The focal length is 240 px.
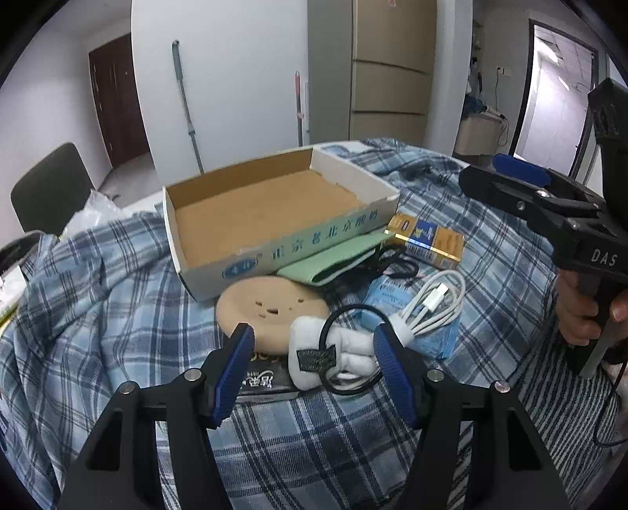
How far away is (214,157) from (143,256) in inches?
47.02

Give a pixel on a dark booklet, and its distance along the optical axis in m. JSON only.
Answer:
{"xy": [262, 380], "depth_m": 0.133}

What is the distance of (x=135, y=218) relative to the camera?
0.785 ft

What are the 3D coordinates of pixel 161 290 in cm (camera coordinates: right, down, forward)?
(-14.8, 2.5, 20.1)

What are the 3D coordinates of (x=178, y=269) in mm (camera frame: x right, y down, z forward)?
(-100, 3, 158)

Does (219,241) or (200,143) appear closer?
(219,241)

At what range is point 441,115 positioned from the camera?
3.835ft

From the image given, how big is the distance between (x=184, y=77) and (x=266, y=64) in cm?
43.7

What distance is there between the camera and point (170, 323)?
180mm

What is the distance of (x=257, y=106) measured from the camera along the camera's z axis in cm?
109.5

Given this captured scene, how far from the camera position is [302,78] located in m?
1.078

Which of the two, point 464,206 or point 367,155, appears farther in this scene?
point 367,155

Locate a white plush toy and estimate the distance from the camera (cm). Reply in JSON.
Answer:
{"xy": [333, 353], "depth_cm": 12.0}

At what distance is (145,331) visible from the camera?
16.2 cm

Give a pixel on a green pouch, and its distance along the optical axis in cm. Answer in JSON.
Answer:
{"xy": [333, 263], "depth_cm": 18.3}

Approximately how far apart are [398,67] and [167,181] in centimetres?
133.8

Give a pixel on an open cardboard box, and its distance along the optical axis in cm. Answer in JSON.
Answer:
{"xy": [266, 212], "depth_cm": 28.6}

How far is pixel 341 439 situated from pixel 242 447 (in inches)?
2.49

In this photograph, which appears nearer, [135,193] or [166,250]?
[166,250]

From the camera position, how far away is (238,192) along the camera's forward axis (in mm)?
320

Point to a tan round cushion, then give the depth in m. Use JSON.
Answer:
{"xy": [271, 305], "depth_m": 0.163}

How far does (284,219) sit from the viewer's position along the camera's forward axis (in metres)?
0.277
